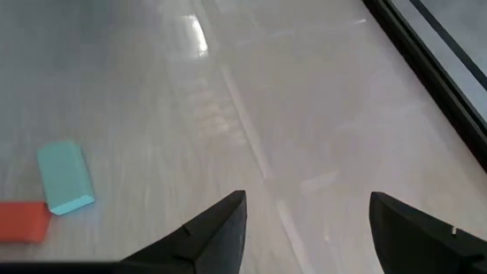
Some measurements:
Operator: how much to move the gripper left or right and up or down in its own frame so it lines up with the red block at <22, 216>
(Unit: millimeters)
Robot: 213 millimeters left; 66 millimeters down.
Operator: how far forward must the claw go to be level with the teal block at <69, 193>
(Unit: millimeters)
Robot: ~115 millimeters.
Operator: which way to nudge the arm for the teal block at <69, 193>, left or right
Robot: Left.
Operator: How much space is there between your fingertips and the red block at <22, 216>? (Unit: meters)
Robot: ~0.244 meters.
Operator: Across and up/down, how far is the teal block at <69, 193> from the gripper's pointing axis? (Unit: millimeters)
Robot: 184 millimeters left; 55 millimeters down.
